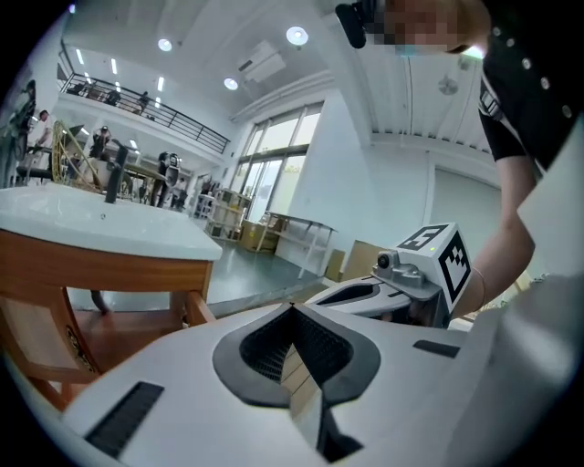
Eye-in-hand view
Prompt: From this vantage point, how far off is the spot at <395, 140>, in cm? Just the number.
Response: 167

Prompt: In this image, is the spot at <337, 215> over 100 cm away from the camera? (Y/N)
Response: Y

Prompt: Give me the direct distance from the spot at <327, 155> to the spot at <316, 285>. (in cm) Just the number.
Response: 239

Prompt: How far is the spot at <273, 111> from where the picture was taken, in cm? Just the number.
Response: 393

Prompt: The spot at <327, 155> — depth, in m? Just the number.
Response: 2.45

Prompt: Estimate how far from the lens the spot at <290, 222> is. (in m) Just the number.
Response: 2.56

